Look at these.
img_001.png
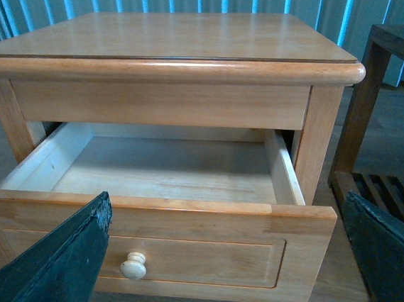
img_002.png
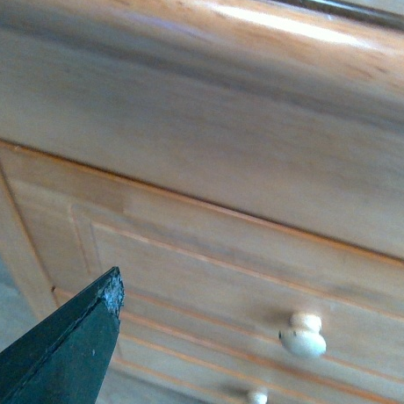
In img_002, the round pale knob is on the right.
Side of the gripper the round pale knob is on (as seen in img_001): left
